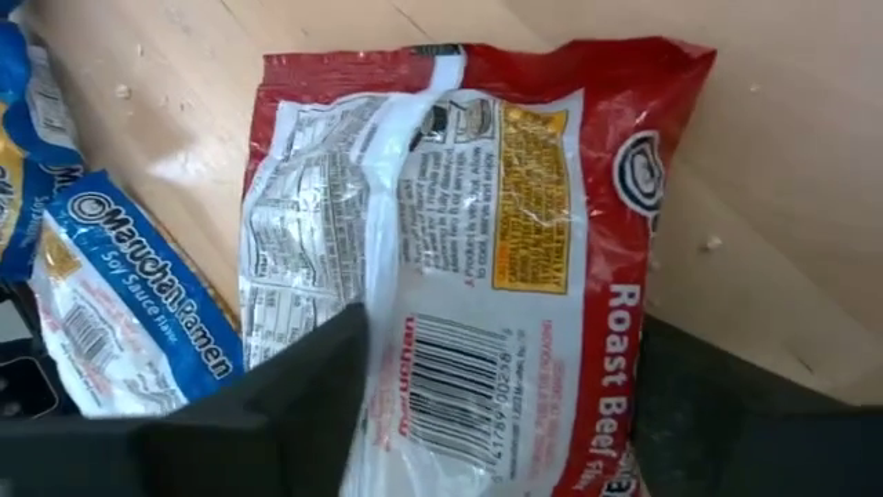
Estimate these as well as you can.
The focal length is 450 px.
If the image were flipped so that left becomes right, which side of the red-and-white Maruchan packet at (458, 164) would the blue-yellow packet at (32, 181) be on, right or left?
right
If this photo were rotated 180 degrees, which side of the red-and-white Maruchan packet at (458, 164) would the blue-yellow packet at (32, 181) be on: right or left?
right
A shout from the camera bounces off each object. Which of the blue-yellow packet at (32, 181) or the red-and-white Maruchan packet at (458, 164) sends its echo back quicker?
the red-and-white Maruchan packet
